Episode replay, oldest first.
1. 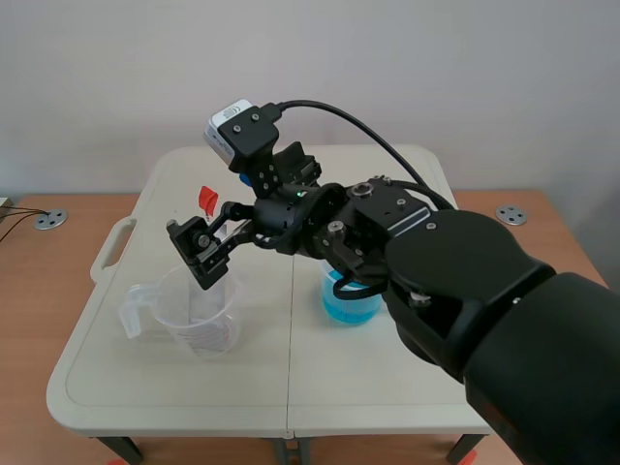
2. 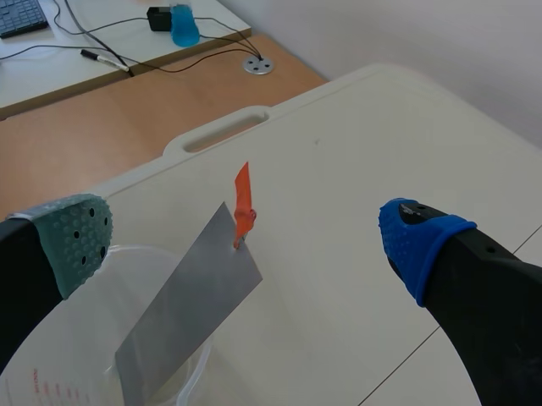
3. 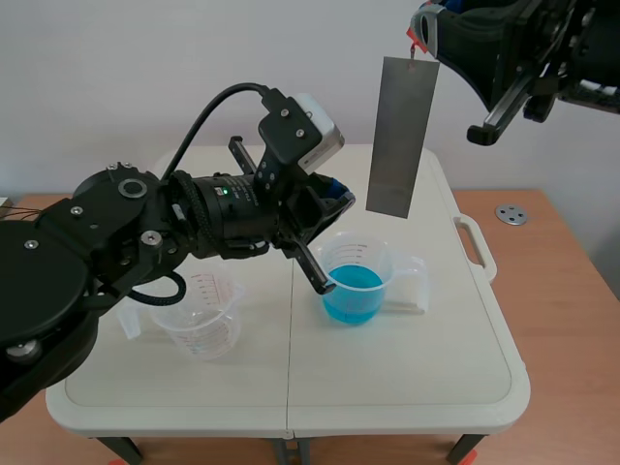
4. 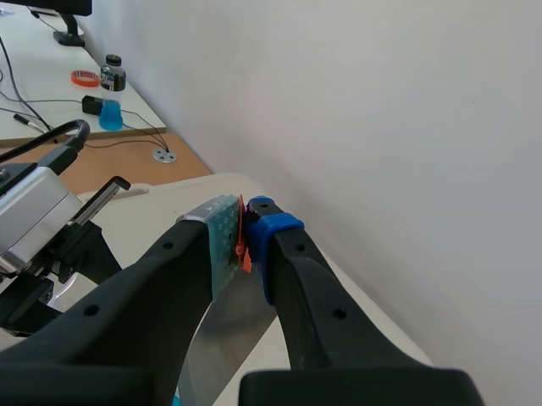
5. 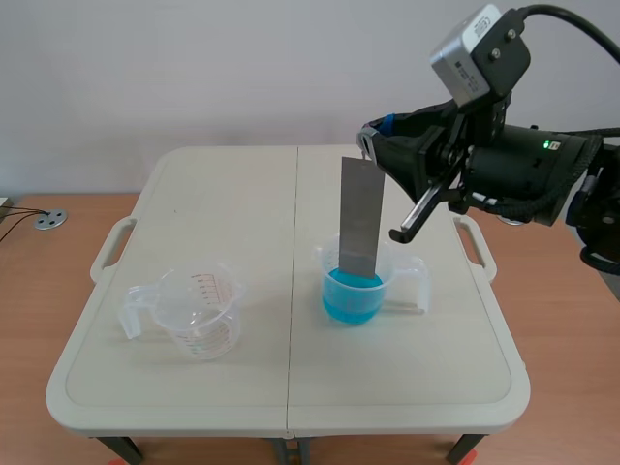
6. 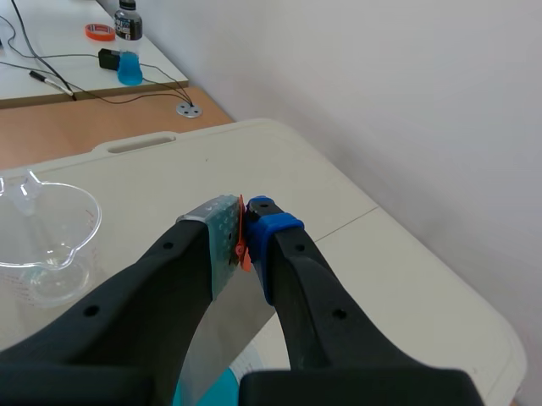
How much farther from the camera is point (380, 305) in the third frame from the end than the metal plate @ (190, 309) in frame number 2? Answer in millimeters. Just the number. 553
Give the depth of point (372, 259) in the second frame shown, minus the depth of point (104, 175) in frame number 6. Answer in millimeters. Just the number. -150
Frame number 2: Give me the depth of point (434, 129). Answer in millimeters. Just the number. 369
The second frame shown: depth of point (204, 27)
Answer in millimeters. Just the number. 857
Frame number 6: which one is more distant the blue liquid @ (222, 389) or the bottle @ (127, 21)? bottle
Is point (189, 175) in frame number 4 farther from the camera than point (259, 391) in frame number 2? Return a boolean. true
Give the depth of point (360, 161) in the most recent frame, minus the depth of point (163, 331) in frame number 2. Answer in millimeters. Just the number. 522
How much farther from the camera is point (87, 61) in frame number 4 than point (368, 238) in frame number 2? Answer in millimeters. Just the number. 1019
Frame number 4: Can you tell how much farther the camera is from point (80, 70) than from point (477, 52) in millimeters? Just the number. 711
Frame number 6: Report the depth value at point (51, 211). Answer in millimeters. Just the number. 308
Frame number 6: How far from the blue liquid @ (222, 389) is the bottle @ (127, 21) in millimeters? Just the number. 893
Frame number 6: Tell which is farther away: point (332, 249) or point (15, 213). point (332, 249)
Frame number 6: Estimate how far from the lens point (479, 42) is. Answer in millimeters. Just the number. 471
